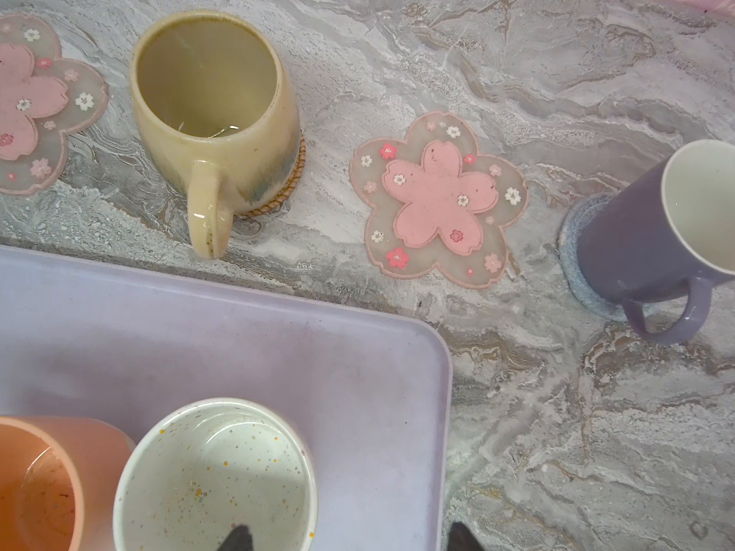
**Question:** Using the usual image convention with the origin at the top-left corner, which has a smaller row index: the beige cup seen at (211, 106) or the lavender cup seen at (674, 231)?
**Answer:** The beige cup.

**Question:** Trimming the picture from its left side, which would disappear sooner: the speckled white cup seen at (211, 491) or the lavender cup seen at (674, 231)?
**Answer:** The speckled white cup.

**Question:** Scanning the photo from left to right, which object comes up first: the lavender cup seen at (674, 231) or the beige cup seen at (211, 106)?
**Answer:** The beige cup.

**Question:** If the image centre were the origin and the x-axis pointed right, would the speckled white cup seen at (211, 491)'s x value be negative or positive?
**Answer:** Negative.

